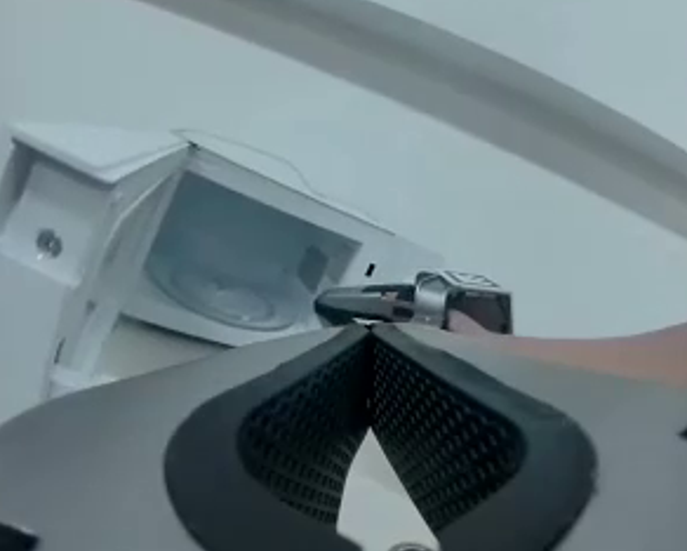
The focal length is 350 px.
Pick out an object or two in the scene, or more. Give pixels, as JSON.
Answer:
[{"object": "microwave", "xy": [156, 236]}]

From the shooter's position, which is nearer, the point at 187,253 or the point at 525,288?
the point at 187,253

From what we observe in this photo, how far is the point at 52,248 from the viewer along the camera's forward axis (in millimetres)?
90

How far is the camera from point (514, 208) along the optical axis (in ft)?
2.75

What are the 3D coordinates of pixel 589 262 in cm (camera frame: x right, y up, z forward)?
(64.4, -0.3, 84.1)

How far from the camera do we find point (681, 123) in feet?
2.00

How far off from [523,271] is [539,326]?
153mm

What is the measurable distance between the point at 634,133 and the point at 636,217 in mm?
250

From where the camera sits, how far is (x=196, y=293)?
570 mm

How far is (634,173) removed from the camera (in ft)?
2.57

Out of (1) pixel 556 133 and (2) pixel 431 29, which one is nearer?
(2) pixel 431 29

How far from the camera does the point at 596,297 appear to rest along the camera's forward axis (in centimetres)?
85.5

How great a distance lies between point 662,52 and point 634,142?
9.92 inches

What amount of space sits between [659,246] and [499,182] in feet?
1.73

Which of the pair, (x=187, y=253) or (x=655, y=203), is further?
(x=655, y=203)

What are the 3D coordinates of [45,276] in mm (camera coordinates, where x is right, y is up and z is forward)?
(-85, -6, 89)

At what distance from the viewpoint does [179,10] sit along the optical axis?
2.766ft

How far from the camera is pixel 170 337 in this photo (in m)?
0.49
